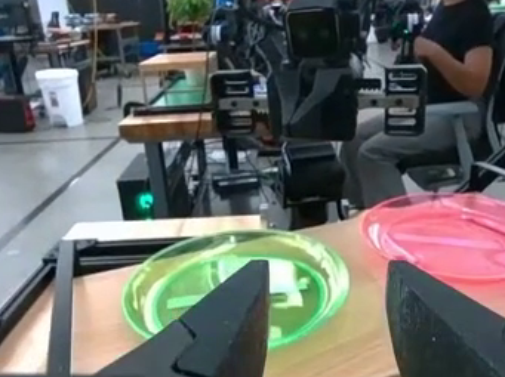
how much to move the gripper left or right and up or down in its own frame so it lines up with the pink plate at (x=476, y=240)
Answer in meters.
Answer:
right: 0.145 m, down: 0.114 m
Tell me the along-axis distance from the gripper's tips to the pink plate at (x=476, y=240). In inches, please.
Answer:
~10.6 in
